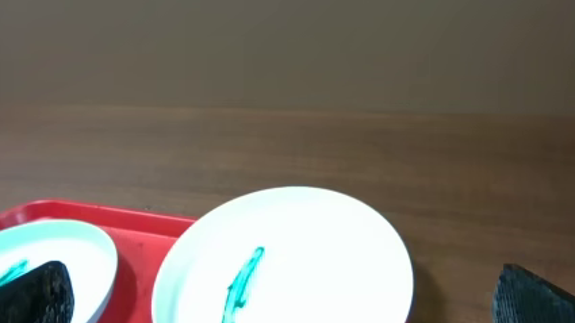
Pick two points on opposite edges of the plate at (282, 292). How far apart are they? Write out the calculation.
Physical size ~ 18.3 cm
Opposite edges: (157, 277), (411, 277)
Size in the image = 411 - 157 = 254 px
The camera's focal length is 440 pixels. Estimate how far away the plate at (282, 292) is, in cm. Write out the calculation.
Depth = focal length * physical size / size in the image = 440 * 18.3 / 254 = 31.7 cm
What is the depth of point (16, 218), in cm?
45.0
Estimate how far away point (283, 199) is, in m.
0.389
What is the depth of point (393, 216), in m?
0.409
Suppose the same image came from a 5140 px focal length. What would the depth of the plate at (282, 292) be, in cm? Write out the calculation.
Depth = focal length * physical size / size in the image = 5140 * 18.3 / 254 = 370.3 cm
